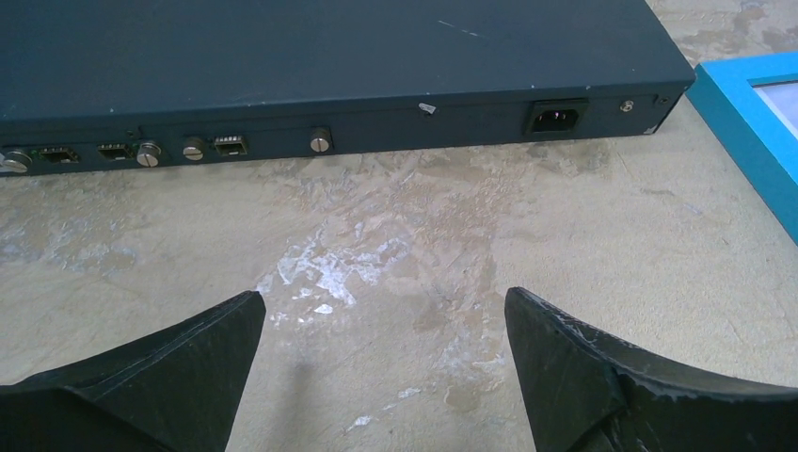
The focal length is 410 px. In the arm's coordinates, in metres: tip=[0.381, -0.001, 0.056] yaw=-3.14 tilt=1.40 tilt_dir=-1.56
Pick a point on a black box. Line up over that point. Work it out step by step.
Black box: pixel (145, 80)
Where the gripper would land: (388, 337)
Gap right in the picture ≈ -0.129 m
Gap up in the picture ≈ 0.121 m
Picture right, in the arm's axes = (cos(yaw), sin(yaw)) = (cos(-3.14), sin(-3.14)) = (-1.000, -0.002)
Picture up, in the arm's axes = (-sin(yaw), cos(yaw)) = (0.002, -1.000)
Move = gap right × picture right + gap up × picture up = -0.129 × (-1.000, -0.002) + 0.121 × (0.002, -1.000) = (0.129, -0.121) m
New position = tip + move = (0.381, -0.001) + (0.129, -0.121) = (0.510, -0.122) m
Length of the move = √(0.129² + (-0.121)²) = 0.177 m
Lined up already (within 0.02 m)? 0.177 ≥ 0.02, so no
